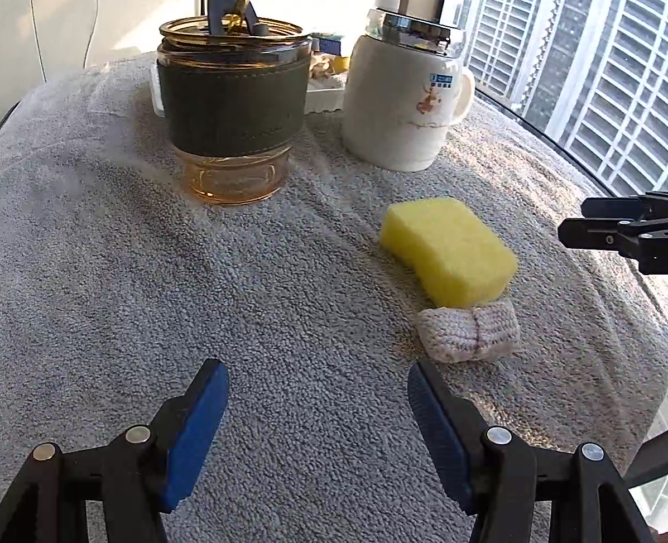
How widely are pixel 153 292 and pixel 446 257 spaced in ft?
0.493

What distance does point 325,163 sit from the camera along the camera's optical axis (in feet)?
0.826

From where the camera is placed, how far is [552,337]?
6.89 inches

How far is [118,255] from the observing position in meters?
0.171

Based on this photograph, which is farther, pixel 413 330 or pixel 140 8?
pixel 140 8

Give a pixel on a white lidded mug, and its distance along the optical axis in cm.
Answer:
[403,95], 21.1 cm

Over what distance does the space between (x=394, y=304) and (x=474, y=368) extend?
2.07 inches

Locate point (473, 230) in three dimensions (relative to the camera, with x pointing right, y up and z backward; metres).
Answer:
(0.077, 0.023, -0.179)

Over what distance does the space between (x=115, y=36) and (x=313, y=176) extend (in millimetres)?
616

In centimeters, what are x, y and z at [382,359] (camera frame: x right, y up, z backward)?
(2.3, -4.0, -15.4)

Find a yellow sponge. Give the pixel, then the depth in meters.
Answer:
[451, 250], 0.169 meters

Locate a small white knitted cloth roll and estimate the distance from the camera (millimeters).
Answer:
[467,334], 145 millimeters

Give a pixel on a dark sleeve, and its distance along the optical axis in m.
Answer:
[233, 106], 0.151 m

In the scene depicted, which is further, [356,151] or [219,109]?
[356,151]

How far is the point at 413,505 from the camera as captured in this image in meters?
0.112

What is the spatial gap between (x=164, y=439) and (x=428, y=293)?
5.72 inches

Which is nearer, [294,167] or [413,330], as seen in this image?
[413,330]

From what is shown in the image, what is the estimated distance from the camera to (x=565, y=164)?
0.344 m

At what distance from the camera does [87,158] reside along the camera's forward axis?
0.759 feet

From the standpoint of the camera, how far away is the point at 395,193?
23.6 cm

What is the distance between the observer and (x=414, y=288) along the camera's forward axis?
18.4 centimetres
